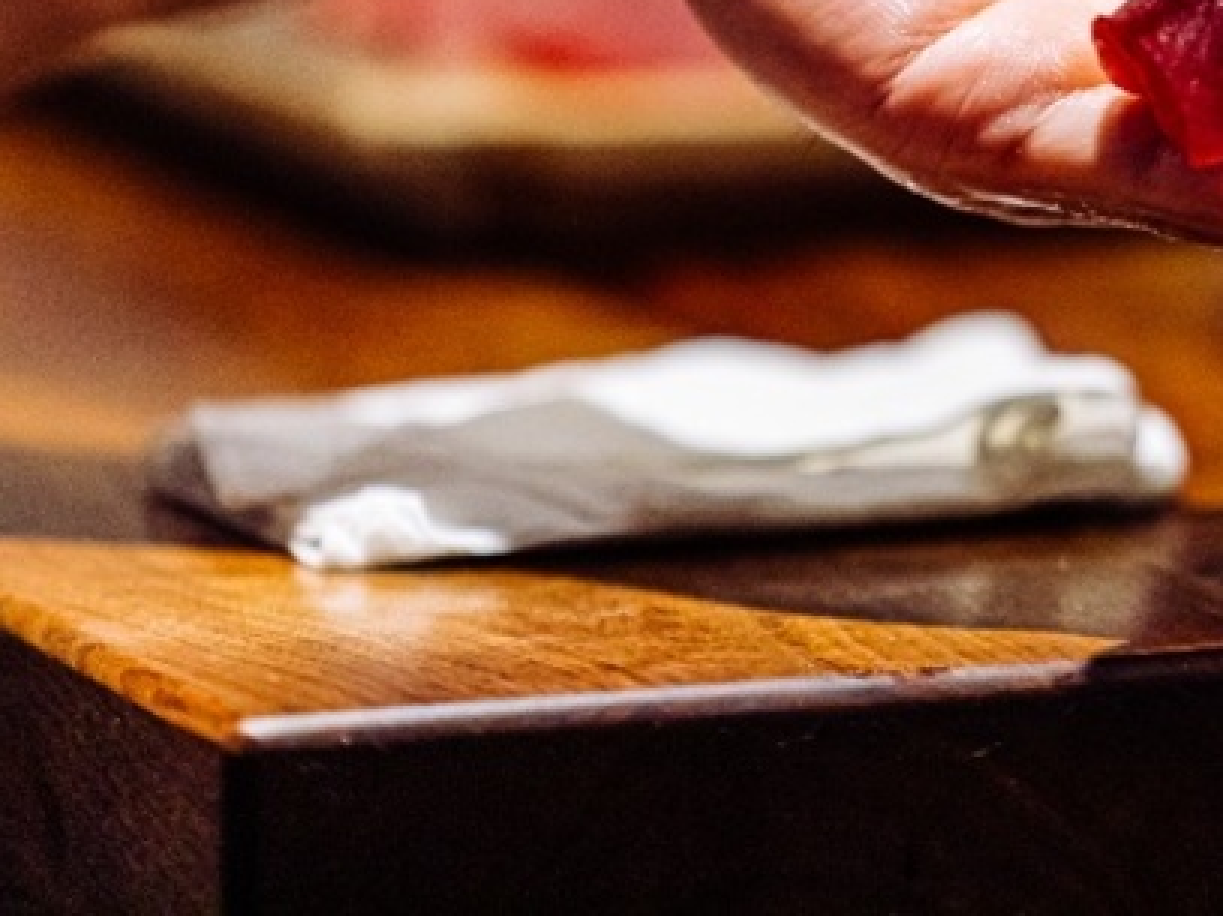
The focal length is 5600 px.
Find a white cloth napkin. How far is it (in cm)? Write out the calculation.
Pixel: (674, 448)
Edge pixels: (151, 476), (1170, 421)
Span in the image = √((1170 - 151)² + (476 - 421)²) = 1020 px
Real span ≈ 13.6 cm
Depth = focal length · real span / span in the image = 5600 · 13.6 / 1020 = 74.7 cm
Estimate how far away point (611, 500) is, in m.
0.730
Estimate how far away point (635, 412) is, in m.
0.764
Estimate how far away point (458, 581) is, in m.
0.711
